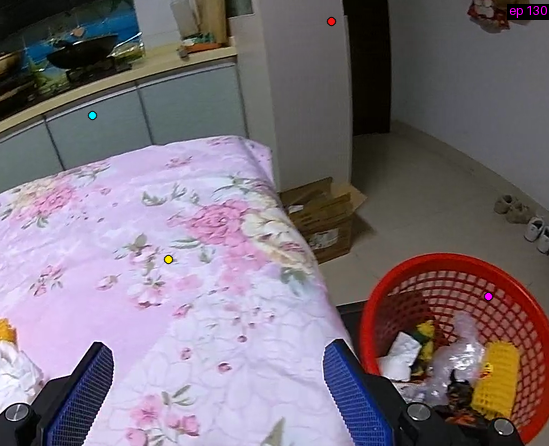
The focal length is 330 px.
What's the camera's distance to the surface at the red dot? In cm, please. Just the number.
94.9
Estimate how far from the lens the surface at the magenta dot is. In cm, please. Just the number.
29.8
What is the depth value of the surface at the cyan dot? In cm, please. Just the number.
102.1
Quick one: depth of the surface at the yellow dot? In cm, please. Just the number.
30.3
